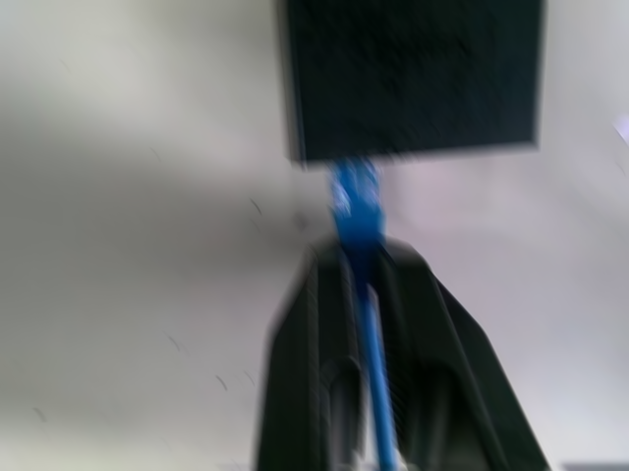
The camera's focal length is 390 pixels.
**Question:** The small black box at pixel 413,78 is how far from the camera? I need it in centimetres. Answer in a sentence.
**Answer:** The image puts the small black box at pixel 413,78 at a depth of 6.6 cm.

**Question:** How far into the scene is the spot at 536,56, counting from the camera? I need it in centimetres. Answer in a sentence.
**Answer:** The distance from the camera to the spot at 536,56 comes out to 6.7 cm.

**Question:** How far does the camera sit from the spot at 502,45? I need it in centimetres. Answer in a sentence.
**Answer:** Along the camera's viewing axis, the spot at 502,45 is 6.6 cm out.

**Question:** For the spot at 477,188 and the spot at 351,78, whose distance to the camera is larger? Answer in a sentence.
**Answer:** Of the two, the spot at 477,188 and the spot at 351,78, the farther is the spot at 477,188.

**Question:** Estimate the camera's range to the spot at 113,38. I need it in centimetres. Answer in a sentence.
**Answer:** Looking through the camera, the spot at 113,38 is about 8.3 cm away.

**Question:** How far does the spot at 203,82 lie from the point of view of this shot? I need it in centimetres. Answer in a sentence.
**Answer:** The camera sees the spot at 203,82 at a depth of 8.7 cm.

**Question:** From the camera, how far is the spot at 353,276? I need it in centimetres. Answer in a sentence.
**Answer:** The spot at 353,276 sits 8.9 cm from the camera.

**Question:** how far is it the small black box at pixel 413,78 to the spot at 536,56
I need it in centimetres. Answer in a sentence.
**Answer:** distance from the small black box at pixel 413,78 to the spot at 536,56 is roughly 2.2 cm

